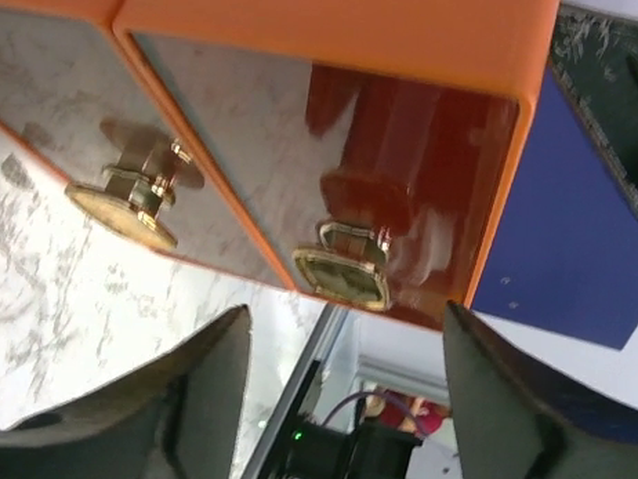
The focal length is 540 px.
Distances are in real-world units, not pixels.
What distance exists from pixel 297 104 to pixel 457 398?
0.07 meters

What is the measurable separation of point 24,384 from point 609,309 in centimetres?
47.3

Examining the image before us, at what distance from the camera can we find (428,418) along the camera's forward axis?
88.5 cm

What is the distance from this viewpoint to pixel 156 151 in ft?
0.47

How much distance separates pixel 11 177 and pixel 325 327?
0.52 meters

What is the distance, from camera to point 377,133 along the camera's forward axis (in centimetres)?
10.2

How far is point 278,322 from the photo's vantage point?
0.49m

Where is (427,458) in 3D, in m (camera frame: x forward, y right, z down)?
(0.531, 0.108, 0.218)

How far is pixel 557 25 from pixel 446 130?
0.11 metres

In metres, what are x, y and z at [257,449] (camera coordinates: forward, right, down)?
(0.514, -0.057, 0.198)

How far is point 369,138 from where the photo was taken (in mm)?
105

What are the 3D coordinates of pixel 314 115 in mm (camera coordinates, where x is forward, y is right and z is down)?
(104, -1, -24)

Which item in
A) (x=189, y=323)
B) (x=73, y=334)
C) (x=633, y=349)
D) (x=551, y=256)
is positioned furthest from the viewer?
(x=633, y=349)

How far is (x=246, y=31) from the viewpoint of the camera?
0.09 m

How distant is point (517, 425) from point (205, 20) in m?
0.08

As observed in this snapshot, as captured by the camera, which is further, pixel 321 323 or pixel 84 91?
pixel 321 323

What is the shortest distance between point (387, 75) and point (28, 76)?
8.8 centimetres

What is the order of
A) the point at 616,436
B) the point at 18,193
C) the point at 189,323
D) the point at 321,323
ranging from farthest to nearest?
the point at 321,323, the point at 189,323, the point at 18,193, the point at 616,436

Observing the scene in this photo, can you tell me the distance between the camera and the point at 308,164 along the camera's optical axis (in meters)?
0.12

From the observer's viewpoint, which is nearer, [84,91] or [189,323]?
[84,91]

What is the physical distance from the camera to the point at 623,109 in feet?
0.60

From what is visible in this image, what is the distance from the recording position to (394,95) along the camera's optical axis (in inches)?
3.55
